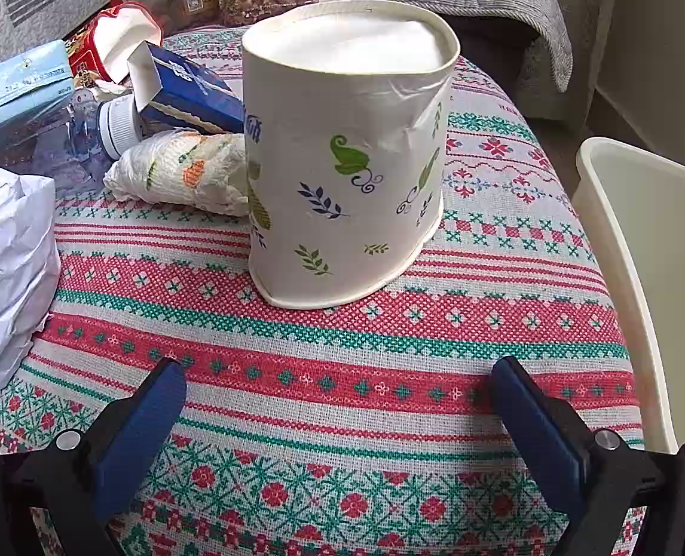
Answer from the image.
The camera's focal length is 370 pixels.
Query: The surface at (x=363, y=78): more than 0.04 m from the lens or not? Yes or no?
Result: Yes.
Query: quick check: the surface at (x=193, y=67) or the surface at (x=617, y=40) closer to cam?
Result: The surface at (x=193, y=67).
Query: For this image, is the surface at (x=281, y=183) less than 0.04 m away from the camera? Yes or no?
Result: No.
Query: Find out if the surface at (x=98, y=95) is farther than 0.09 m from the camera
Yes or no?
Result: Yes.
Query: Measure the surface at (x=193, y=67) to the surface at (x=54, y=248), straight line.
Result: Roughly 0.125 m.
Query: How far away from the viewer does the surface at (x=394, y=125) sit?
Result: Roughly 0.071 m.
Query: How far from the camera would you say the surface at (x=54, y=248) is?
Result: Roughly 0.108 m.
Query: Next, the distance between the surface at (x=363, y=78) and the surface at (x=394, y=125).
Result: Roughly 0.013 m.
